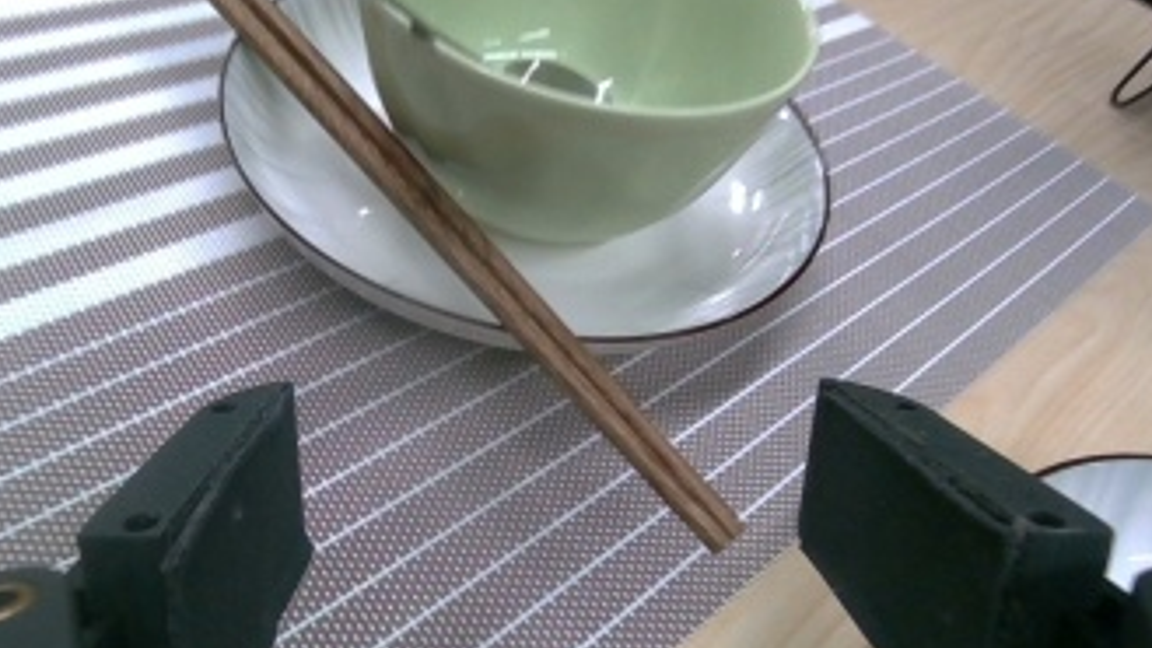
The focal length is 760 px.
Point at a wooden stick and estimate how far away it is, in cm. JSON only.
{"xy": [576, 376], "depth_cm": 16.1}
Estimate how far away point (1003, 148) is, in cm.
32.3
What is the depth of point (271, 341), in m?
0.20
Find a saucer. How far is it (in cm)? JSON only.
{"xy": [653, 285], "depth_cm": 22.3}
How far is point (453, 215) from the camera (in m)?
0.17
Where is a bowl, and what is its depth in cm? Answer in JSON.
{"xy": [586, 78], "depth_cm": 25.1}
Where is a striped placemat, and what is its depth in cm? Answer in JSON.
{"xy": [22, 278], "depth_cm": 19.6}
